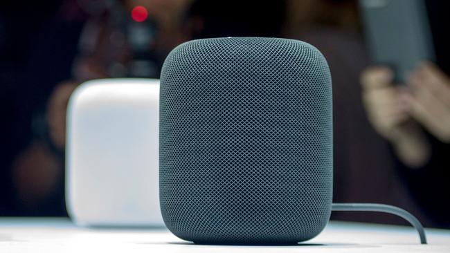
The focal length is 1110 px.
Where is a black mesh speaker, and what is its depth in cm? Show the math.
Location: (245, 141)
Edges: (245, 37), (246, 243)
Span in pixels = √((246 - 245)² + (243 - 37)²) = 206 px
Physical span ≈ 17.3 cm
Distance = focal length · physical span / span in pixels = 1110 · 17.3 / 206 = 93.2 cm
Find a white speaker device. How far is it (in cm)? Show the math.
Location: (113, 153)
Edges: (111, 225), (114, 79)
Span in pixels = √((114 - 111)² + (225 - 79)²) = 146 px
Physical span ≈ 16.8 cm
Distance = focal length · physical span / span in pixels = 1110 · 16.8 / 146 = 127.7 cm
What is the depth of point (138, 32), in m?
1.808
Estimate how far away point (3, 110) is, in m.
1.801
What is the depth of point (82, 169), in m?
1.268
